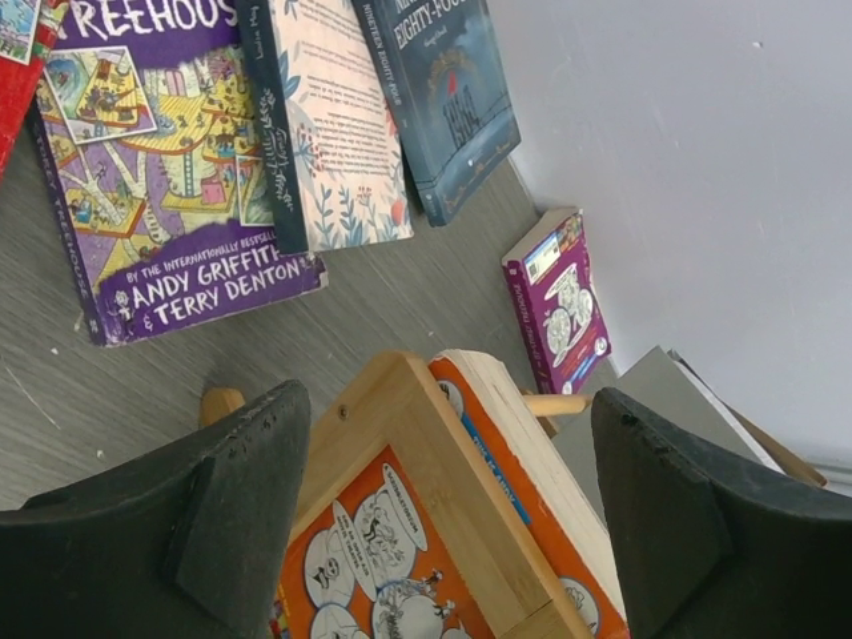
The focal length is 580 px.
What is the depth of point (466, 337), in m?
0.540
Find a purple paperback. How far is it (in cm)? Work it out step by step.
Pixel: (141, 112)
Endpoints: (50, 187), (255, 128)
Apparent size = sqrt((255 - 50)^2 + (187 - 128)^2) = 213 px
Physical size ≈ 10.6 cm
Distance = focal length * physical size / apparent size = 580 * 10.6 / 213 = 28.9 cm
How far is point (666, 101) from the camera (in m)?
0.501
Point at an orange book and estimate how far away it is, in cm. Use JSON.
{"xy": [581, 573], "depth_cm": 19.8}
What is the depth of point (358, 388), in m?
0.254
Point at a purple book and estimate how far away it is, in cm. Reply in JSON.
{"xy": [546, 265], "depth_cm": 60.6}
